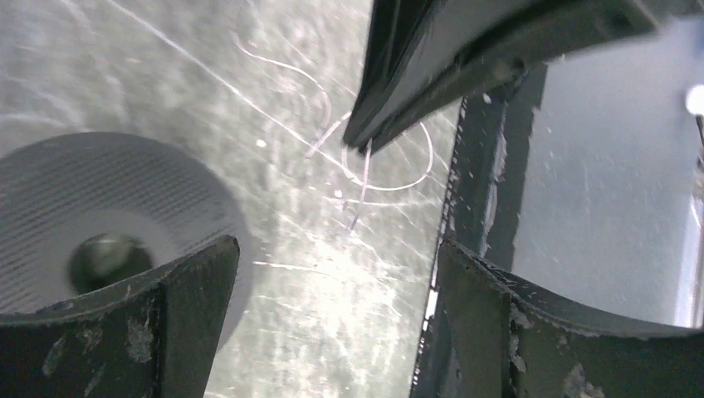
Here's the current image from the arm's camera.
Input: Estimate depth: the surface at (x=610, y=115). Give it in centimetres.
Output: 54.0 cm.
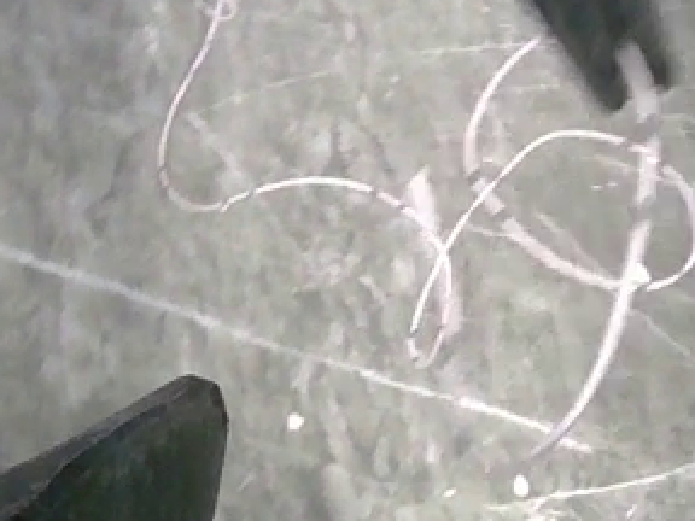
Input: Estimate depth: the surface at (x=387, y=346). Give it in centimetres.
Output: 43.9 cm.
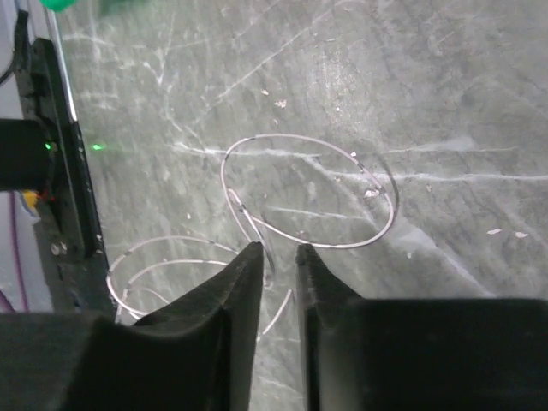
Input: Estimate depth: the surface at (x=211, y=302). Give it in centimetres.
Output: 8.5 cm.
